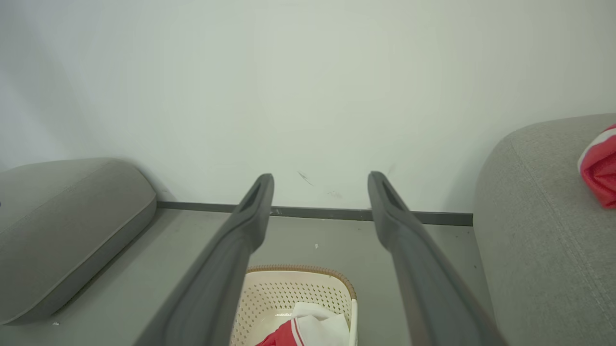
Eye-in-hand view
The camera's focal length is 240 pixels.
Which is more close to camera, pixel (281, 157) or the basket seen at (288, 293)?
basket seen at (288, 293)
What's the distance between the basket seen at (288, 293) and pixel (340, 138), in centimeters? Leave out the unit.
39.4
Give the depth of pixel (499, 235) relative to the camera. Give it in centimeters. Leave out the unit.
35.2
